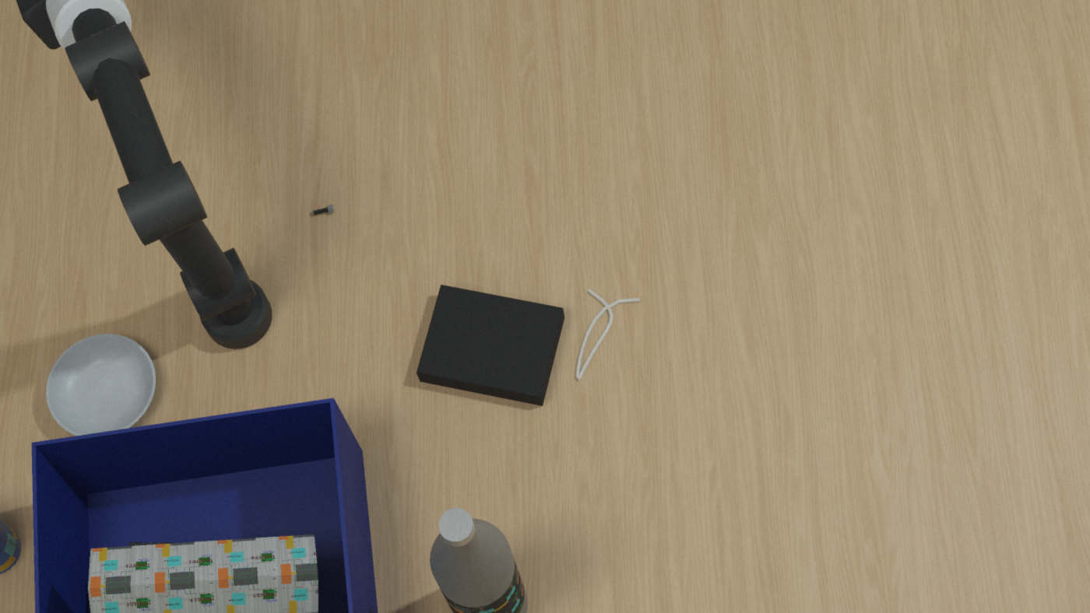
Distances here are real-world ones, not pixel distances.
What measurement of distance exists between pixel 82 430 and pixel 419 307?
0.384 meters

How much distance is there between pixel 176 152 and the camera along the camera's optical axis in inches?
82.59

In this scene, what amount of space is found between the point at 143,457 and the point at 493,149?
20.63 inches

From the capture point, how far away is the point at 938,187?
201.1cm

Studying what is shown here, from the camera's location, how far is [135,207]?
1.624 m

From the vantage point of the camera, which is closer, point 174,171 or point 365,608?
point 174,171

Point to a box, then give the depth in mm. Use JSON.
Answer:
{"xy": [490, 345], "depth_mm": 1948}

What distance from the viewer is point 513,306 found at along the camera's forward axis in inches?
77.26

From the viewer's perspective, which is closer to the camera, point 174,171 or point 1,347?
point 174,171

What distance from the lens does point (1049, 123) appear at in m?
2.030

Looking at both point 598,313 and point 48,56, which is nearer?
point 598,313

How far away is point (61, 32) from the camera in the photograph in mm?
1795

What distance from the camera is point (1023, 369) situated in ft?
6.313

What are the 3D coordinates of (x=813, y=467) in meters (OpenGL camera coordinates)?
(0.278, -0.168, -1.900)

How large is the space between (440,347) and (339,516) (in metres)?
0.208

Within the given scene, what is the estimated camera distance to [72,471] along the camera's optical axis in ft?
6.149

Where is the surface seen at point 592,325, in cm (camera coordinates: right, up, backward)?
(5.1, -2.1, -197.4)

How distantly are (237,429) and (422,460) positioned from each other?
8.43 inches
